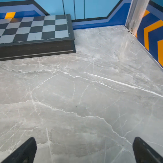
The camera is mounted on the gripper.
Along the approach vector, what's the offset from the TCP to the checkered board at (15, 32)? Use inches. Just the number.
10

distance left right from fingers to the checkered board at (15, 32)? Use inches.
8 to the left

